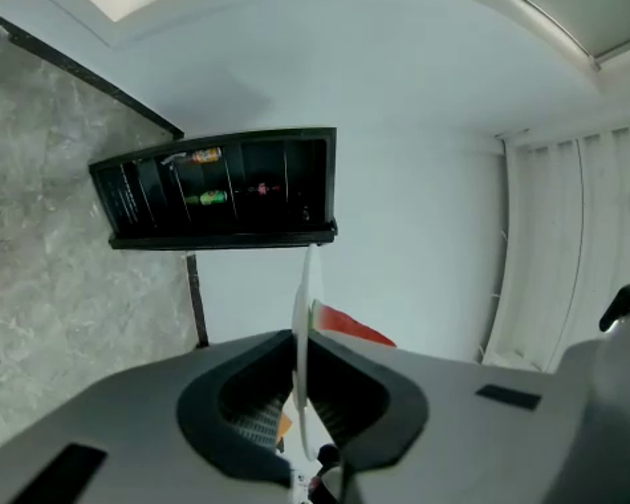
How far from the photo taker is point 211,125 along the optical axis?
111.5 centimetres

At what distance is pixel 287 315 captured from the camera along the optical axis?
4.626 feet

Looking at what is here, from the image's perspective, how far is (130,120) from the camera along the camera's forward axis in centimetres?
71.4

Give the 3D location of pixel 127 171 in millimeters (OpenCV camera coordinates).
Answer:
(-841, -350, 639)

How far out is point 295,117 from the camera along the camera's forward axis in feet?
3.561

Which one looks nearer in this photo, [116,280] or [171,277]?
[116,280]

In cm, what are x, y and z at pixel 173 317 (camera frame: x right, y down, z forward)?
(-96.0, 47.1, 116.0)

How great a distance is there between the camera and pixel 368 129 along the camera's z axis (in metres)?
1.183

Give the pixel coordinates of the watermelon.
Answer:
[350, 328]

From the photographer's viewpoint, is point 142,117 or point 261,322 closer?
point 142,117

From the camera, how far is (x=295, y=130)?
0.549 m

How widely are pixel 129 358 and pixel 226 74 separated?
1492mm

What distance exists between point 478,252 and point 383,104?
129.4cm

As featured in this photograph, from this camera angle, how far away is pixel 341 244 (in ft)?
4.333

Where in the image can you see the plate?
(301, 320)

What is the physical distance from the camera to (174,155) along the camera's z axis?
0.570 metres

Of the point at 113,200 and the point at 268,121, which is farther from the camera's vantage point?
the point at 268,121

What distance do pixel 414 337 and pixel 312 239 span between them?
130.8 centimetres

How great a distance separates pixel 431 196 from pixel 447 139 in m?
0.459
